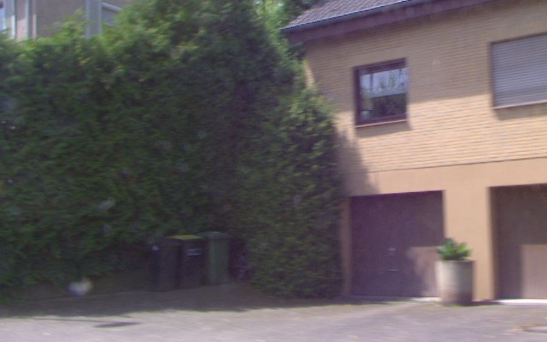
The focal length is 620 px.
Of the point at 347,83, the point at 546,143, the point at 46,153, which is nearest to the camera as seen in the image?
the point at 546,143

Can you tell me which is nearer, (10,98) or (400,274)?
(10,98)

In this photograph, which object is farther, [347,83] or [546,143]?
[347,83]

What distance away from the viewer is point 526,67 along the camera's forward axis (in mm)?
11182

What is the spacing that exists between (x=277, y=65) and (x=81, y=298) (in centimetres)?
717

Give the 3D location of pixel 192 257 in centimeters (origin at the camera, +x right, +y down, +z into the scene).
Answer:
(-156, 168, 1282)

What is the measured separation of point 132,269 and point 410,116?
637 cm

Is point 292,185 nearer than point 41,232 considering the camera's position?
No

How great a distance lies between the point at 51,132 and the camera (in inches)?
447

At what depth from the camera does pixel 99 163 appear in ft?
39.1

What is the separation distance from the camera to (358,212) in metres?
13.6

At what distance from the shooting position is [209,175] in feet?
45.1

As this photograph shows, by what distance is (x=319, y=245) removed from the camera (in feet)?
41.6

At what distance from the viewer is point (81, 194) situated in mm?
11768

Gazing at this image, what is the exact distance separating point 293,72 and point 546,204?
670 cm

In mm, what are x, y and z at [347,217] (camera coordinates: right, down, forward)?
(1654, 1004, 13632)

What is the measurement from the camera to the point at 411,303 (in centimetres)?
1177

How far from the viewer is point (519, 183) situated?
36.0 ft

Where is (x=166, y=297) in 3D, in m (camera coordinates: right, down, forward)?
(-1.82, 2.15, 11.33)

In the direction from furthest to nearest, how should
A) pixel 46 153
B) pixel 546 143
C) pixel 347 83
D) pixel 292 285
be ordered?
pixel 347 83
pixel 292 285
pixel 46 153
pixel 546 143

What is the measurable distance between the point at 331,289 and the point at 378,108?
4.70 metres

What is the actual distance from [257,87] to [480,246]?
6026 mm

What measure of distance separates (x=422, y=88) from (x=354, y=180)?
2.44m
